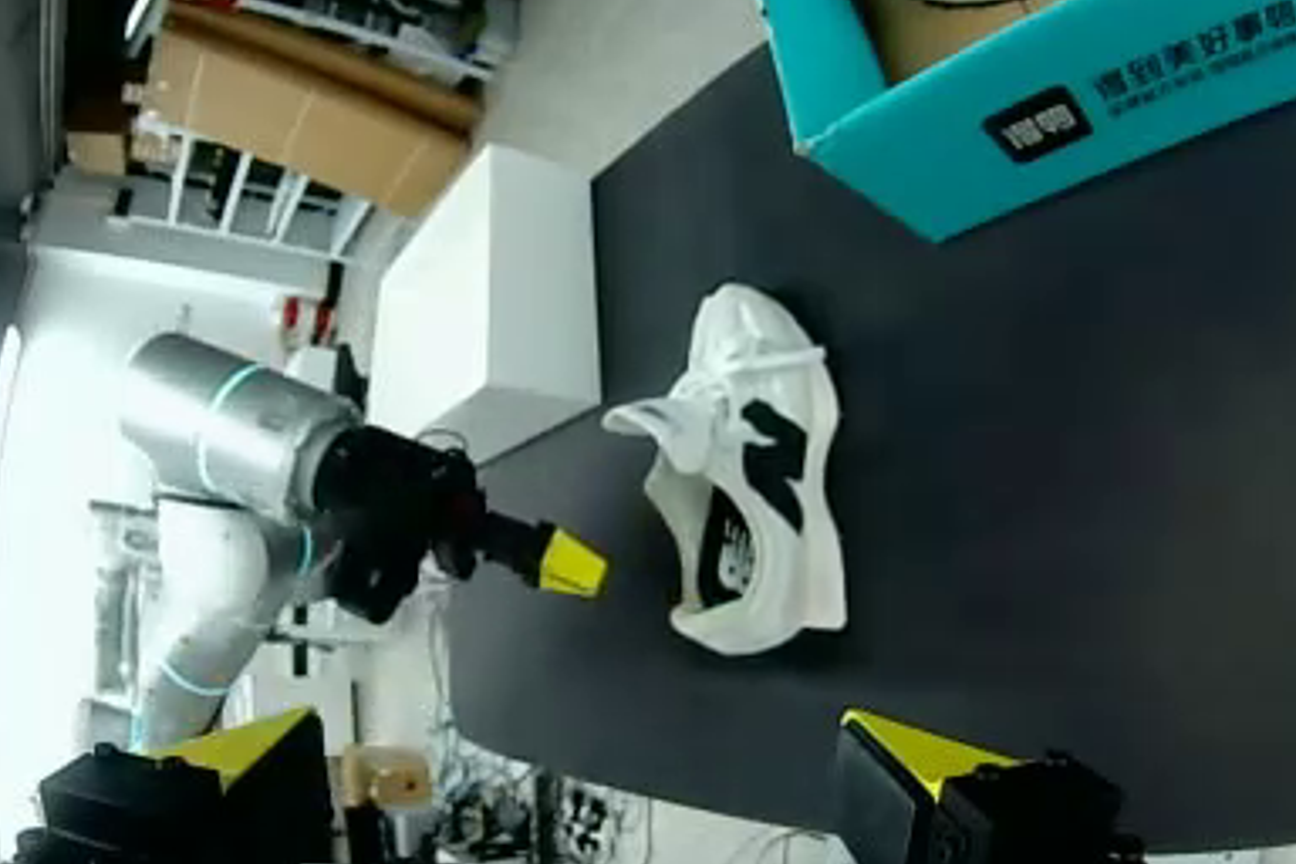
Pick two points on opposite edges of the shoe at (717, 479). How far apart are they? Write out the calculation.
Real span ≈ 13.9 cm
Opposite edges: (653, 502), (831, 440)
Apparent span = √((831 - 653)² + (502 - 440)²) = 188 px
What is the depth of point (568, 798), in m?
1.975
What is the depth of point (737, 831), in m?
1.465
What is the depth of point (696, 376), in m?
0.521
